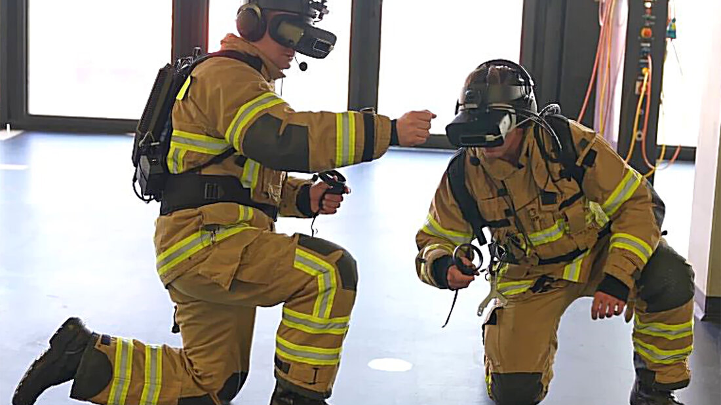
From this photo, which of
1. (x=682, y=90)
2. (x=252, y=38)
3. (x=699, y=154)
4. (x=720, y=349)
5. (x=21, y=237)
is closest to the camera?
(x=252, y=38)

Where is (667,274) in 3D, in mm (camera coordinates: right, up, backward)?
(820, -192, -2688)

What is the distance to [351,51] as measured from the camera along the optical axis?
29.7 ft

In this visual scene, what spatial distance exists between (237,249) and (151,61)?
288 inches

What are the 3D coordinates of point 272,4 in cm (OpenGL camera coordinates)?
(-22, 50, -254)

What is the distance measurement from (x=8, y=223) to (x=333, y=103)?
4.61 meters

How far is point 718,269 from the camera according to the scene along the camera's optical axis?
12.3 feet

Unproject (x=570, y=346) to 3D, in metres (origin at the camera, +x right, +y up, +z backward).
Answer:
(0.72, -0.49, -3.44)

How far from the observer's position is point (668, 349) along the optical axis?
2707 mm

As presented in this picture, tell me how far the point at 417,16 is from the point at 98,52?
9.78 ft

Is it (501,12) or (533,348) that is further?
(501,12)

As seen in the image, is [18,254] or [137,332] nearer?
[137,332]

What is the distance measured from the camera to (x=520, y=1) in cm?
899

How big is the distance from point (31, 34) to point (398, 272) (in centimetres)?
611

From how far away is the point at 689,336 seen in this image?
2.71m

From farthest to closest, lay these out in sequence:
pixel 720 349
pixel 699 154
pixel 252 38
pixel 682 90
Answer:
pixel 682 90, pixel 699 154, pixel 720 349, pixel 252 38

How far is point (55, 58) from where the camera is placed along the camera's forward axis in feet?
30.8

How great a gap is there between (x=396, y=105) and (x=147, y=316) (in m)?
5.88

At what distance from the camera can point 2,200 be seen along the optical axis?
5.59 meters

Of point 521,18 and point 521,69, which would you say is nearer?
point 521,69

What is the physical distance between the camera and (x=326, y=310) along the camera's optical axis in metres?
2.44

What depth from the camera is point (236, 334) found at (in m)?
2.69

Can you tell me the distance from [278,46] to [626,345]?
168 cm
